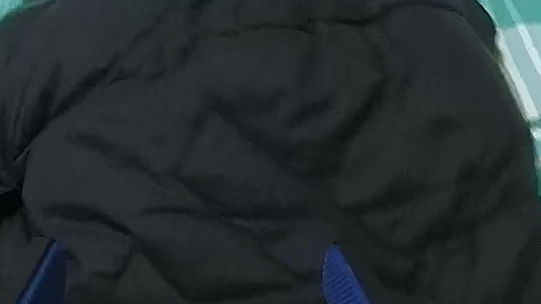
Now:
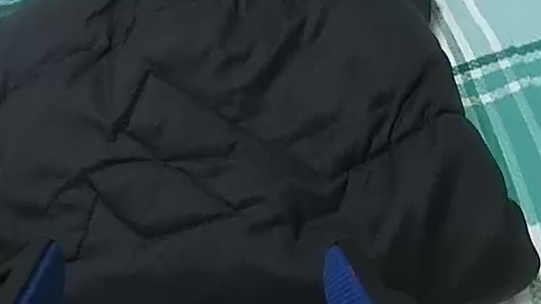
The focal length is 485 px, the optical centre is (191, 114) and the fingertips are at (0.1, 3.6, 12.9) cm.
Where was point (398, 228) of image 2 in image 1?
out of view
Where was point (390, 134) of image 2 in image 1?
[476, 210]
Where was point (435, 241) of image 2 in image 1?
out of view
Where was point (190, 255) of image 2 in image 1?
out of view
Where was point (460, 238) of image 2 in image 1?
out of view
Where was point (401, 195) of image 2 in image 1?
[477, 277]
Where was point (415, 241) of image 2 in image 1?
out of view
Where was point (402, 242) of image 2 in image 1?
out of view
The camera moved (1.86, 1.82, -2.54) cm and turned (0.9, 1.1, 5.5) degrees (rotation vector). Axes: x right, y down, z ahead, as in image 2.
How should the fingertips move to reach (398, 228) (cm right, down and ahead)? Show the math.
Match in image 1: out of view, so can't triangulate
Depth ≈ 14.8 cm
Right of the camera ≈ 6.9 cm
Down from the camera ≈ 3.8 cm
Offset = (right, down, depth) - fingertips = (6.9, 3.8, 14.8) - (0.1, 3.6, 12.9) = (6.8, 0.2, 1.9) cm
Between the fingers? no
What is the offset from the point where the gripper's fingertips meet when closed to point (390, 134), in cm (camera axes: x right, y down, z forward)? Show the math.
Match in image 1: (476, 210)
Lens distortion: too large to triangulate
Depth ≈ 16.6 cm
Right of the camera ≈ 7.2 cm
Down from the camera ≈ 0.7 cm
Offset = (right, down, depth) - fingertips = (7.2, 0.7, 16.6) - (0.1, 3.6, 12.9) = (7.1, -2.9, 3.7) cm
Between the fingers? no
